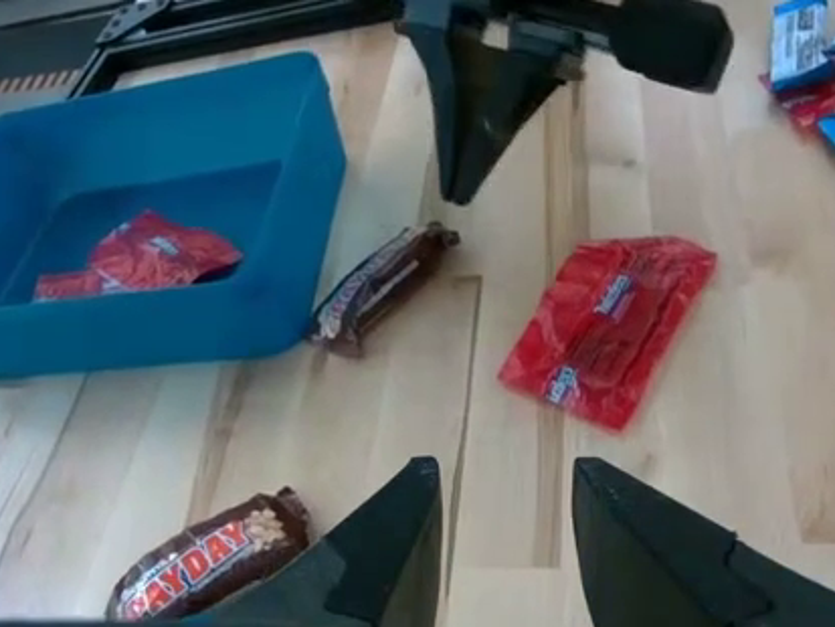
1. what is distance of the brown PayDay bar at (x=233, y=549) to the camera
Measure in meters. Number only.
0.265
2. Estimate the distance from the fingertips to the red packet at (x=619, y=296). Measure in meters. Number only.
0.216
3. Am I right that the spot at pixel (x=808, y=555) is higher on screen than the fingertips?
no
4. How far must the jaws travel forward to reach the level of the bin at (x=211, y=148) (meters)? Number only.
0.375
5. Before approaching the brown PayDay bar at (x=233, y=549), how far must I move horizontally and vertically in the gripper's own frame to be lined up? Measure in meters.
left: 0.098 and down: 0.103
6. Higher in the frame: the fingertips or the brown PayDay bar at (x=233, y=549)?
the fingertips
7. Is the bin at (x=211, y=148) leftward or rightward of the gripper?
left
